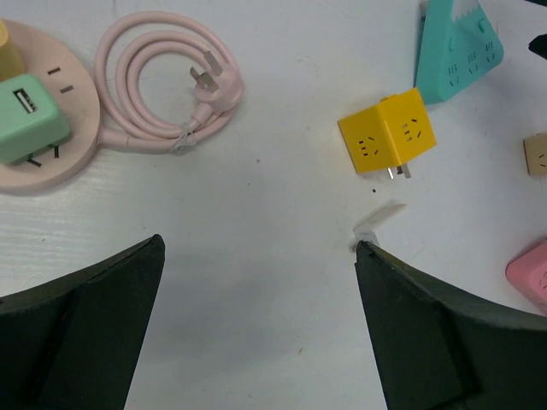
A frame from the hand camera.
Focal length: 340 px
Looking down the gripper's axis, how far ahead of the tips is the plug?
Around 5.4 centimeters.
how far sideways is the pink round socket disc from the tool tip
Left 12.6 centimeters.
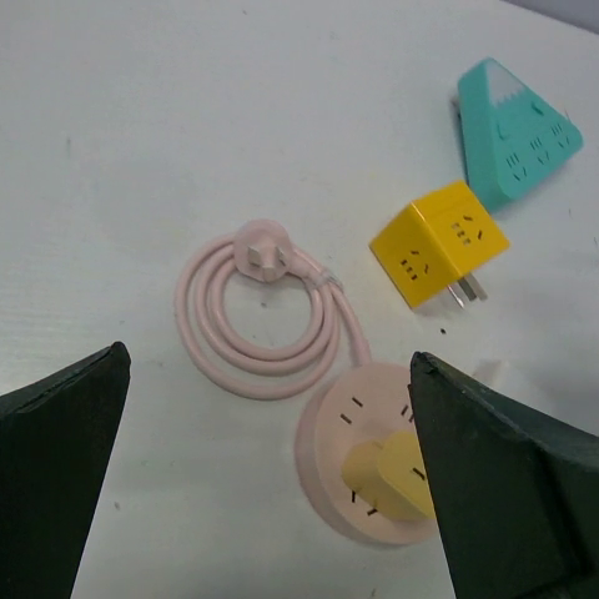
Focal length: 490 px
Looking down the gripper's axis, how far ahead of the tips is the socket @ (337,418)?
Around 4.3 centimeters.
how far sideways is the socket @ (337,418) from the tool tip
Right 3.3 centimeters.
